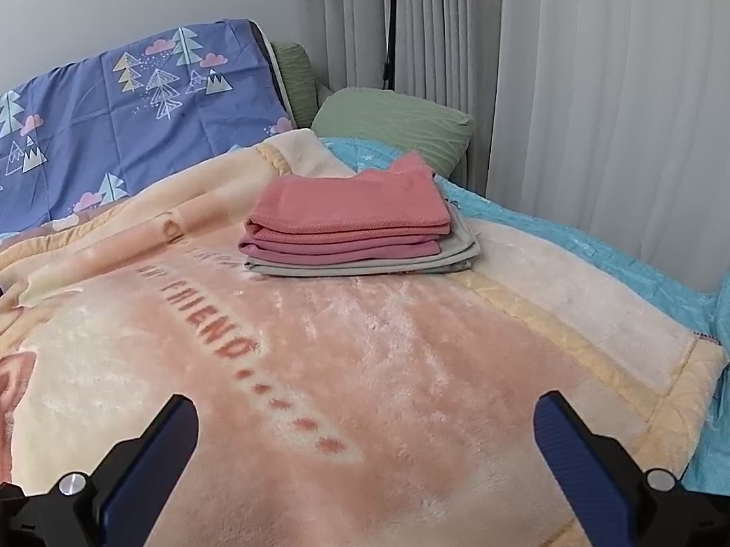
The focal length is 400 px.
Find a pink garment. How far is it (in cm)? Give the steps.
Position in the image: (398, 200)
Edge pixels: (253, 207), (439, 192)
Apparent span = sqrt((439 - 253)^2 + (207 - 192)^2) = 187 px
True span ≈ 18.3 cm
Distance from the camera = focal length * true span / apparent span = 400 * 18.3 / 187 = 39.1 cm
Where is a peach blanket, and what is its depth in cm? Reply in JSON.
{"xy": [365, 534], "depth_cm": 18.0}
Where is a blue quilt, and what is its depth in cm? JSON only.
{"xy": [96, 129], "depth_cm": 87.2}
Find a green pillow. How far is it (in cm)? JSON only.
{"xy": [405, 123], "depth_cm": 86.2}
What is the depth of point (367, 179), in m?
0.44
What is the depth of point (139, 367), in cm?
28.1
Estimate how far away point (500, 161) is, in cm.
94.5
